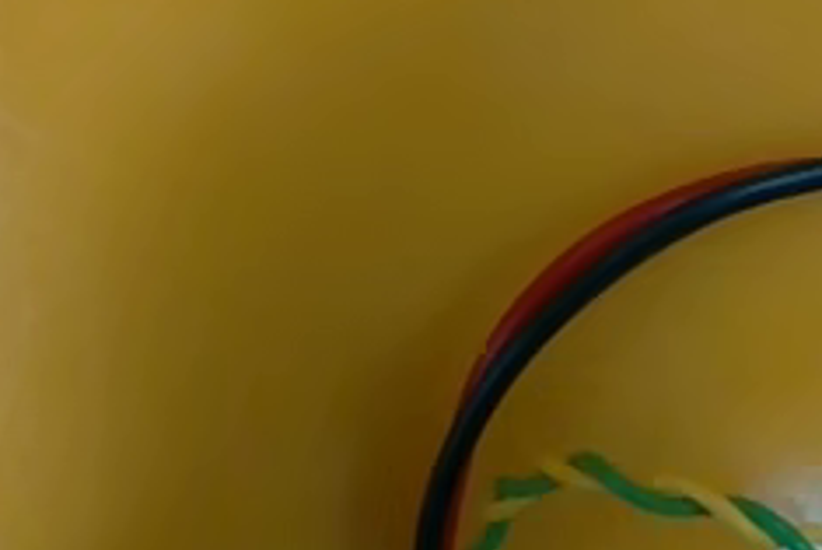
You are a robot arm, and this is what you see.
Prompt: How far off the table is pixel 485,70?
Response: Its height is 0mm.

